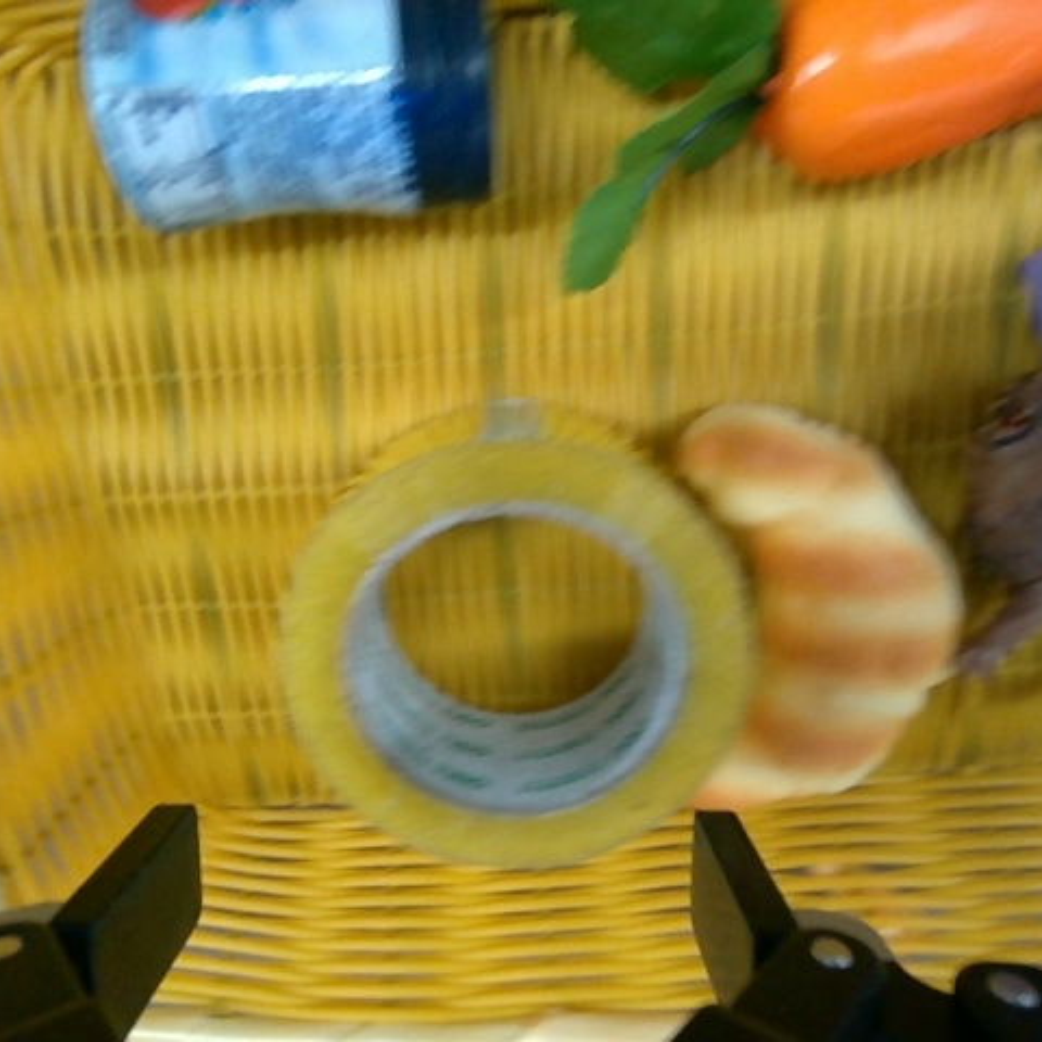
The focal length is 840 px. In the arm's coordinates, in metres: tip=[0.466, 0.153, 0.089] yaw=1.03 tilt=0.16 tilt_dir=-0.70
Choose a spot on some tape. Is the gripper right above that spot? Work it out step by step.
Tape: at (517, 632)
Where the gripper would land: (477, 643)
Offset right in the image ≈ 0.012 m
Offset up in the image ≈ 0.004 m
Image right, in the arm's axes = (cos(yaw), sin(yaw)) = (cos(1.03), sin(1.03)) = (0.515, 0.857)
Image up, in the arm's axes = (-sin(yaw), cos(yaw)) = (-0.857, 0.515)
Move = offset right × image right + offset up × image up = 0.012 × (0.515, 0.857) + 0.004 × (-0.857, 0.515) = (0.003, 0.012) m
Goal = tip + move = (0.466, 0.153) + (0.003, 0.012) = (0.469, 0.165) m
Distance to move = √(0.003² + 0.012²) = 0.012 m
Lined up (within 0.02 m)? 0.012 < 0.02, so yes
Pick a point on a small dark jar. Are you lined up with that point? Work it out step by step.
Small dark jar: at (287, 105)
Where the gripper would land: (477, 643)
Offset right in the image ≈ -0.032 m
Offset up in the image ≈ 0.138 m
Image right, in the arm's axes = (cos(yaw), sin(yaw)) = (cos(1.03), sin(1.03)) = (0.515, 0.857)
Image up, in the arm's axes = (-sin(yaw), cos(yaw)) = (-0.857, 0.515)
Move = offset right × image right + offset up × image up = -0.032 × (0.515, 0.857) + 0.138 × (-0.857, 0.515) = (-0.135, 0.044) m
Goal = tip + move = (0.466, 0.153) + (-0.135, 0.044) = (0.331, 0.197) m
Distance to move = √((-0.135)² + 0.044²) = 0.142 m
Lined up (within 0.02 m)? 0.142 ≥ 0.02, so no
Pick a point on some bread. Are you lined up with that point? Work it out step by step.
Bread: at (830, 608)
Where the gripper would land: (477, 643)
Offset right in the image ≈ 0.089 m
Offset up in the image ≈ 0.024 m
Image right, in the arm's axes = (cos(yaw), sin(yaw)) = (cos(1.03), sin(1.03)) = (0.515, 0.857)
Image up, in the arm's axes = (-sin(yaw), cos(yaw)) = (-0.857, 0.515)
Move = offset right × image right + offset up × image up = 0.089 × (0.515, 0.857) + 0.024 × (-0.857, 0.515) = (0.025, 0.089) m
Goal = tip + move = (0.466, 0.153) + (0.025, 0.089) = (0.491, 0.242) m
Distance to move = √(0.025² + 0.089²) = 0.092 m
Lined up (within 0.02 m)? 0.092 ≥ 0.02, so no
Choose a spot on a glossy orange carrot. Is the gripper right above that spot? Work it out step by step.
Glossy orange carrot: at (958, 70)
Where the gripper would land: (477, 643)
Offset right in the image ≈ 0.103 m
Offset up in the image ≈ 0.143 m
Image right, in the arm's axes = (cos(yaw), sin(yaw)) = (cos(1.03), sin(1.03)) = (0.515, 0.857)
Image up, in the arm's axes = (-sin(yaw), cos(yaw)) = (-0.857, 0.515)
Move = offset right × image right + offset up × image up = 0.103 × (0.515, 0.857) + 0.143 × (-0.857, 0.515) = (-0.070, 0.162) m
Goal = tip + move = (0.466, 0.153) + (-0.070, 0.162) = (0.396, 0.315) m
Distance to move = √((-0.070)² + 0.162²) = 0.176 m
Lined up (within 0.02 m)? 0.176 ≥ 0.02, so no
